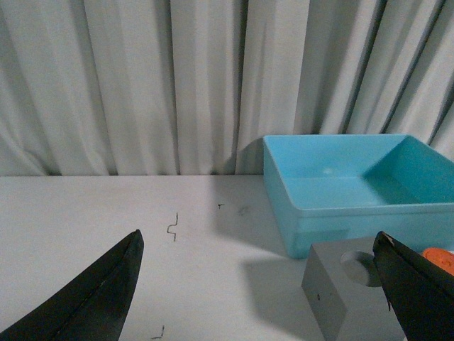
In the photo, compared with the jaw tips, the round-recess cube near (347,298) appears lower.
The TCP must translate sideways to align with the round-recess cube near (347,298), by 11.2 centimeters to the right.
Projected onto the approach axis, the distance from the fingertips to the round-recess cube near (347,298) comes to 10.3 centimeters.
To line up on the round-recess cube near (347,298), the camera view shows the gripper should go down.
